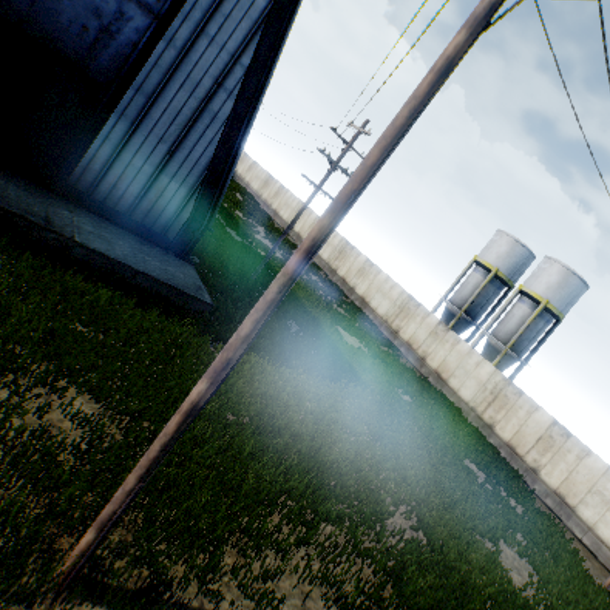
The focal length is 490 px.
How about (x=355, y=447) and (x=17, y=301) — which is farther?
(x=355, y=447)

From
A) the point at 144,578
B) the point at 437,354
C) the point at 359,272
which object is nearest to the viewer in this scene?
the point at 144,578

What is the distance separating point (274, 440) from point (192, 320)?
526cm

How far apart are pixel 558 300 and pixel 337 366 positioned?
2283 centimetres

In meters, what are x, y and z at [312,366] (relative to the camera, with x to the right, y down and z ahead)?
(0.39, 2.39, 19.00)

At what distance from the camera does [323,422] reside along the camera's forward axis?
1488 cm

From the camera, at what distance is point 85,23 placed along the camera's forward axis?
14984 mm

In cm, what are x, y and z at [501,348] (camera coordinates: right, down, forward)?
(1536, 342, 3666)

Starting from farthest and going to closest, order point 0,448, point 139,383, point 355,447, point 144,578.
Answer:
1. point 355,447
2. point 139,383
3. point 0,448
4. point 144,578

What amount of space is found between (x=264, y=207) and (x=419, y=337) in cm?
3228

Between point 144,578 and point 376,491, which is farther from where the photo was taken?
point 376,491

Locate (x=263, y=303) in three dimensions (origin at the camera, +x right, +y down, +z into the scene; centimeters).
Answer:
(-43, -1, 559)

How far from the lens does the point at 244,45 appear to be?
1656 cm

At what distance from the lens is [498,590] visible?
12.5 metres

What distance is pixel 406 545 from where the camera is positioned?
1125cm

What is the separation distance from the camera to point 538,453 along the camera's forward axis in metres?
25.3

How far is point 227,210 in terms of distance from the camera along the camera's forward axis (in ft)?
133

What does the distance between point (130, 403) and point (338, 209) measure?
6.90 metres

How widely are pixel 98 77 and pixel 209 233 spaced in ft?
38.4

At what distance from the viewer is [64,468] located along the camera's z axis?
24.7 ft

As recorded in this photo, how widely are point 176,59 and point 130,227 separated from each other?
5.65 metres

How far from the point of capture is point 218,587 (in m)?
7.61
